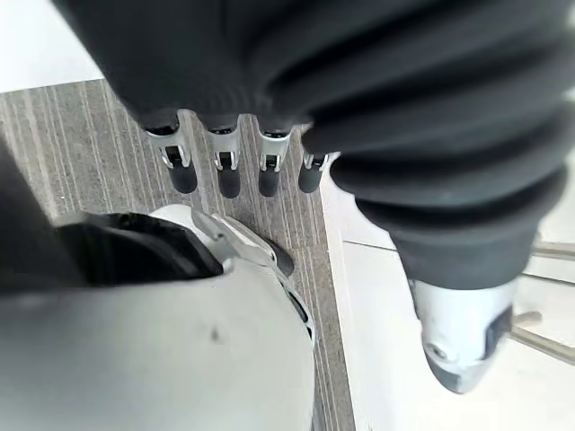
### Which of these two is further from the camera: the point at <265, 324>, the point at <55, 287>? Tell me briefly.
The point at <265, 324> is deeper.

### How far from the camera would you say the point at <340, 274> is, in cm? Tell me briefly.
About 63.3cm.

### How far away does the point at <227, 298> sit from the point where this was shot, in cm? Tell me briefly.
Depth: 10.8cm.

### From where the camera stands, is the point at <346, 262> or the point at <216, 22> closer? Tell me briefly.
Closer: the point at <216, 22>

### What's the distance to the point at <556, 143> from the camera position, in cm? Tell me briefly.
Around 4.5cm.

